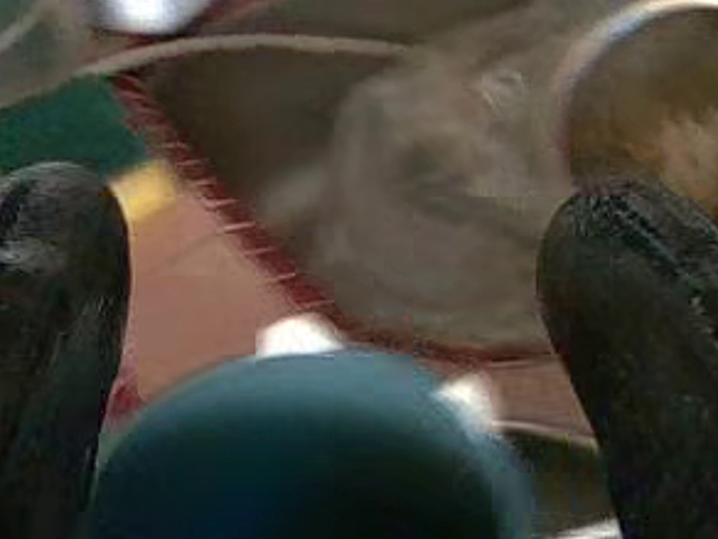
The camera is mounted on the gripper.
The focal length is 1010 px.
camera to the spot at <483, 451> distance pls
a: 19 cm
b: 9 cm
c: 5 cm
d: 37 cm
a
How much farther away does the spot at <301, 220> sit than the spot at <674, 252>?
a: 30 cm
b: 44 cm
c: 20 cm
d: 66 cm
b
Guess how far the spot at <313, 171> is from the lens.
a: 15 cm
b: 55 cm
c: 29 cm
d: 8 cm
b
Depth of the spot at <510, 183> from the viewer?
a: 56 cm
b: 30 cm
c: 16 cm
a
Is the camera more than 4 cm away from the spot at <628, 358>?
a: No
b: Yes
b
Estimate depth: the spot at <603, 382>.
a: 9 cm
b: 5 cm
a
How far is it from the spot at <674, 252> over to the spot at <510, 183>?
a: 48 cm
b: 130 cm
c: 79 cm
a
